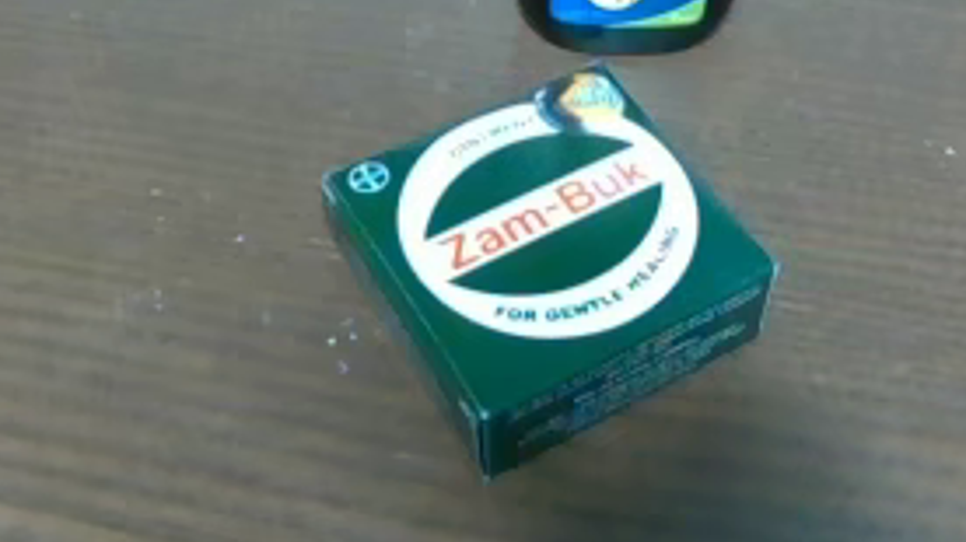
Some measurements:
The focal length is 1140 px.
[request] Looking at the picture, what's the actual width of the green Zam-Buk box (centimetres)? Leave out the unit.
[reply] 6.3
